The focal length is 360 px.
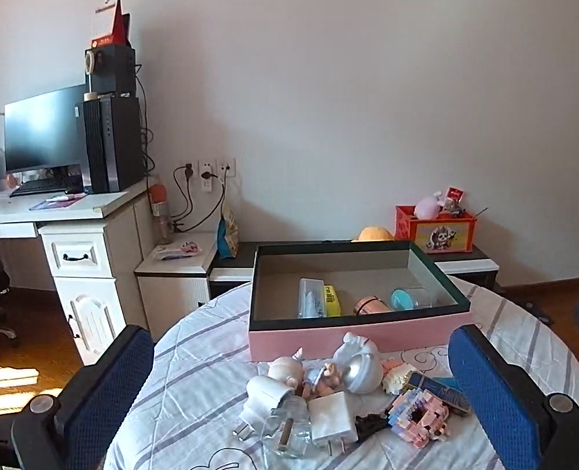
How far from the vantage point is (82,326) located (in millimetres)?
1213

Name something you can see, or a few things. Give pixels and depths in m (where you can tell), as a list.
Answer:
- pink box (296, 344): 0.409 m
- rose-gold cylinder (371, 305): 0.443 m
- yellow highlighter (332, 301)
- clear dish (407, 298)
- white desk (74, 214): 1.057 m

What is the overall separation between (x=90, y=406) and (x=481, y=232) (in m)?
1.898

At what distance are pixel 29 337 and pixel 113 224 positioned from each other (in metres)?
1.017

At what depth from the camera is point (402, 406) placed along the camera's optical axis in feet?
0.965

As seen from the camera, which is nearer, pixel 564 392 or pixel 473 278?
pixel 564 392

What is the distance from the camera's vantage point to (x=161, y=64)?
140.1 centimetres

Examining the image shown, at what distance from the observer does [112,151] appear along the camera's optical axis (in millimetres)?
1199

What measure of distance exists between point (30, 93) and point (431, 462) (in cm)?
212.4

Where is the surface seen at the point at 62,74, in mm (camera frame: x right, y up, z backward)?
(-1153, 798, -1394)

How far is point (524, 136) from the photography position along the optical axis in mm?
1494

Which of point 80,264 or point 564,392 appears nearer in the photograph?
point 564,392

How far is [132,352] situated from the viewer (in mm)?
94

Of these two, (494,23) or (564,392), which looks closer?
(564,392)

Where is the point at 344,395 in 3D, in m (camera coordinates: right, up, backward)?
(0.052, -0.156, -0.317)

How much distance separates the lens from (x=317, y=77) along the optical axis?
1432 mm

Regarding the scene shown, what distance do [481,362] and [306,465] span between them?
0.251m

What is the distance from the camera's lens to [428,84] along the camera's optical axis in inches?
56.44
